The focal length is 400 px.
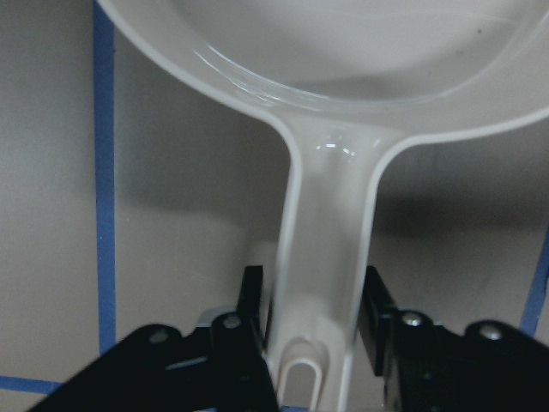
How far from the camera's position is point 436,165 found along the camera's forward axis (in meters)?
0.206

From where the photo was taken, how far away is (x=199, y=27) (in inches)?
7.10

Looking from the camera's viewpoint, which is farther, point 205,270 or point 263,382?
point 205,270

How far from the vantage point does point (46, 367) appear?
0.759 ft

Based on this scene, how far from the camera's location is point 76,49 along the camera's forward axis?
0.661ft

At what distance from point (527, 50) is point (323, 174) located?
113 mm

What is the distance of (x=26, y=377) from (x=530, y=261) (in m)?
0.295

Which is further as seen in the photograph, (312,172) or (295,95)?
(295,95)

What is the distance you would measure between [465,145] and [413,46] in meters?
0.059

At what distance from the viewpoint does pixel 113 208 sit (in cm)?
21.5

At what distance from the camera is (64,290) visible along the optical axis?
0.223 m

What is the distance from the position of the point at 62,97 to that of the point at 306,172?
0.468ft

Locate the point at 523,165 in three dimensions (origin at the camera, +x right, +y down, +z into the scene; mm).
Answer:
(128, -21, 206)

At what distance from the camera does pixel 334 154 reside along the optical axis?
0.149 m

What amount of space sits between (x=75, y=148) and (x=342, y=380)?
17.4 cm

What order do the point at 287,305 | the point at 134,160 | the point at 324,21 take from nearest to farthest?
the point at 287,305 → the point at 324,21 → the point at 134,160

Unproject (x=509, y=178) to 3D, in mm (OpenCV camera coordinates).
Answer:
(121, -14, 207)

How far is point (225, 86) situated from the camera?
17.2cm

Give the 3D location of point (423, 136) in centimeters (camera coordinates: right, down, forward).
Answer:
(5.6, -2.6, 15.2)

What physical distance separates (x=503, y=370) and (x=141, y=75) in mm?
195

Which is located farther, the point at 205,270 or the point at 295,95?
the point at 205,270

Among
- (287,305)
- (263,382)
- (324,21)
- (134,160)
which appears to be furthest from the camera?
(134,160)

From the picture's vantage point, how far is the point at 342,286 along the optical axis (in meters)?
0.146
